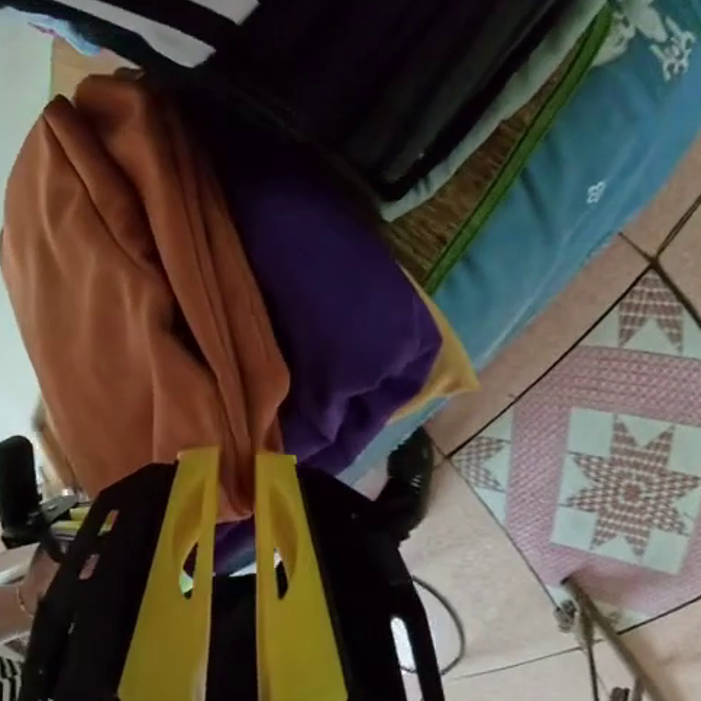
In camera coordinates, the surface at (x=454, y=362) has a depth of 35 cm.
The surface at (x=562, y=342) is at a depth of 92 cm.
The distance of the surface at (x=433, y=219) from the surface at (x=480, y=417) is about 76 cm.
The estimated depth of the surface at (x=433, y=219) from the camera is 43 cm.
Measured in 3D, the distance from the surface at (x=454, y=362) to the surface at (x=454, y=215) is 17 cm.
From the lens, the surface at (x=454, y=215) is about 42 cm away.
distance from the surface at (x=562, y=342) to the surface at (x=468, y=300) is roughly 58 cm
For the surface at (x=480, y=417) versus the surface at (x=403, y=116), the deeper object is the surface at (x=480, y=417).
